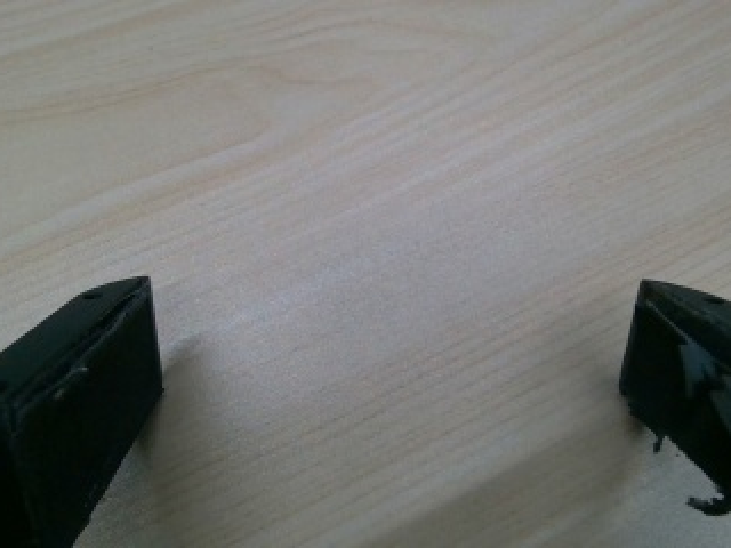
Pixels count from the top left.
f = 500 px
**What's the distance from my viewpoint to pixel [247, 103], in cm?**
13.3cm

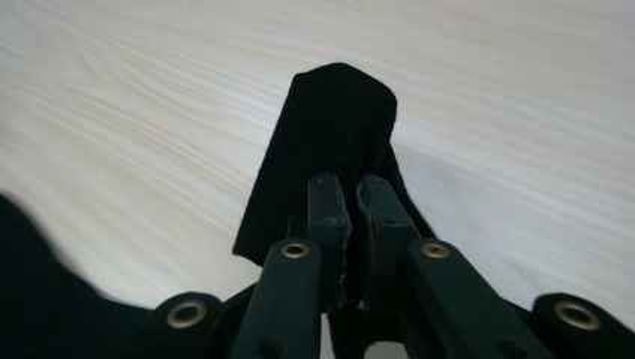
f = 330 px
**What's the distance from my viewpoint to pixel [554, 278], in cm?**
17.6cm

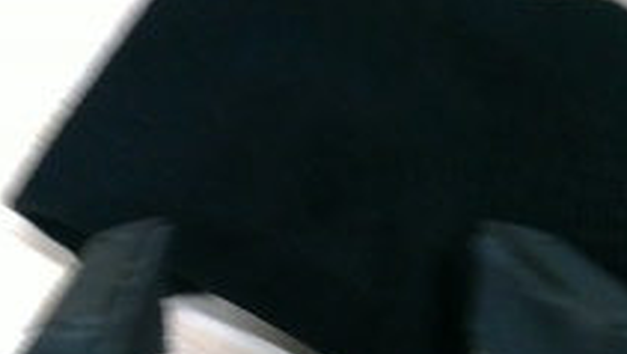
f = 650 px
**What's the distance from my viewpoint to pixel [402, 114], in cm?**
12.1cm

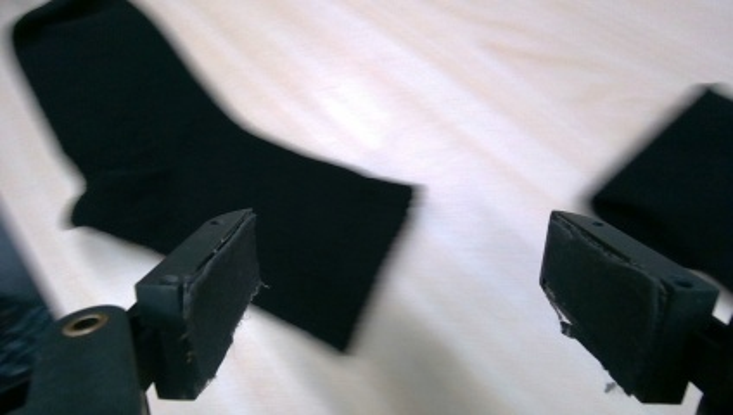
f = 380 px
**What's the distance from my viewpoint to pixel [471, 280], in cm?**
15.4cm

